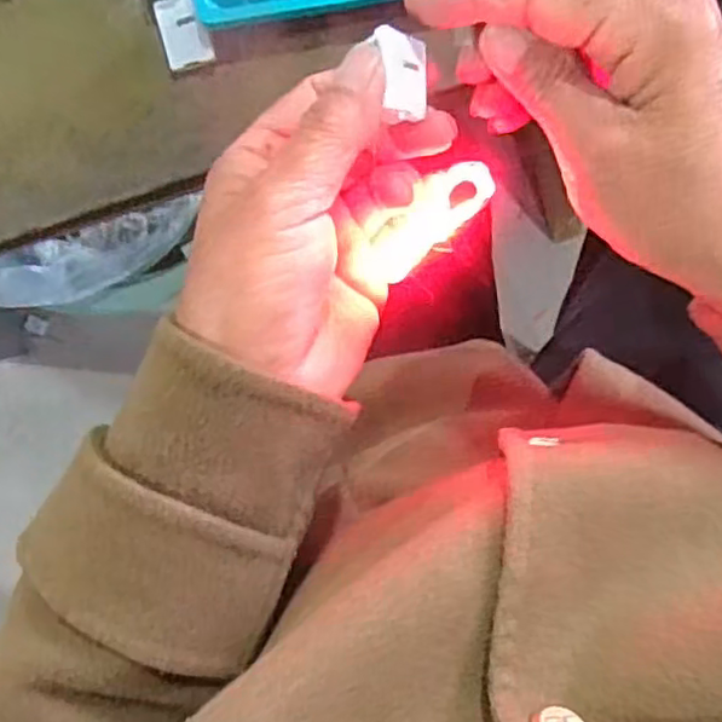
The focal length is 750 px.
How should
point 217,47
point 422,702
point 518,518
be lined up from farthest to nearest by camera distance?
point 217,47
point 518,518
point 422,702

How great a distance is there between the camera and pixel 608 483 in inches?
9.02

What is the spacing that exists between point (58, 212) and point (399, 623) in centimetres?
23.2

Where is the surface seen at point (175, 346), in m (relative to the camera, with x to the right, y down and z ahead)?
(-0.056, -0.004, 0.234)

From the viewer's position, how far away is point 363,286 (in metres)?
0.293

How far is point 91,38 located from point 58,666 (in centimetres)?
24.5

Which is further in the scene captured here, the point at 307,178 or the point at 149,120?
the point at 149,120

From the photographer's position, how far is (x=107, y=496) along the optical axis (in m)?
0.240

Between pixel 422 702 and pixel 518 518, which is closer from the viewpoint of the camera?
pixel 422 702

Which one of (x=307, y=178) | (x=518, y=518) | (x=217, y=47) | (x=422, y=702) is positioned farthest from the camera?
(x=217, y=47)

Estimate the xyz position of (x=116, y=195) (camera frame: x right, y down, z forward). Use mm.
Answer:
(-101, -68, 330)

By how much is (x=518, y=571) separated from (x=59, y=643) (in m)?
0.151

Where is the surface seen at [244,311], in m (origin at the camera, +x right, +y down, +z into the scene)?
(-0.036, -0.015, 0.239)

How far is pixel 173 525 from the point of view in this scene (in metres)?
0.237

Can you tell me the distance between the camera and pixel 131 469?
0.239 metres

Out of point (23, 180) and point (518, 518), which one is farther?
point (23, 180)

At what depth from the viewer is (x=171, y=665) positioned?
0.242 meters

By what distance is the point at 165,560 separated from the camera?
23.9 centimetres

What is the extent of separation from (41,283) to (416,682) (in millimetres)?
736

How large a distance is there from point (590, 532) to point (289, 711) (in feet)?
0.344

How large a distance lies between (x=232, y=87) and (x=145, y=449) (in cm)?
16.7

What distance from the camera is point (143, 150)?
32.8 cm

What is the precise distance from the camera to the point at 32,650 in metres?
0.247
